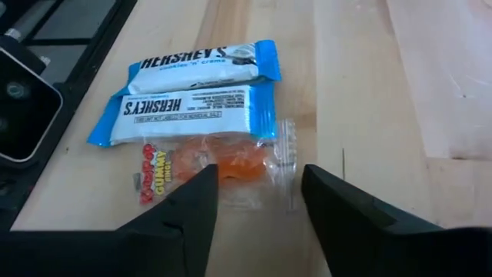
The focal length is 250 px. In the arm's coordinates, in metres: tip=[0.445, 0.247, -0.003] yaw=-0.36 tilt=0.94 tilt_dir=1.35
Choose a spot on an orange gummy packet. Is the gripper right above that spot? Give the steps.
Orange gummy packet: at (230, 166)
Where the gripper would land: (269, 181)
Gap right in the picture ≈ -0.017 m
Gap up in the picture ≈ 0.006 m
Picture right, in the arm's axes = (cos(yaw), sin(yaw)) = (cos(-0.36), sin(-0.36)) = (0.936, -0.352)
Picture up, in the arm's axes = (-sin(yaw), cos(yaw)) = (0.352, 0.936)
Move = gap right × picture right + gap up × picture up = -0.017 × (0.936, -0.352) + 0.006 × (0.352, 0.936) = (-0.014, 0.012) m
Target = tip + move = (0.445, 0.247) + (-0.014, 0.012) = (0.431, 0.259) m
Distance to move = √((-0.014)² + 0.012²) = 0.018 m
Lined up (within 0.02 m)? 0.018 < 0.02, so yes
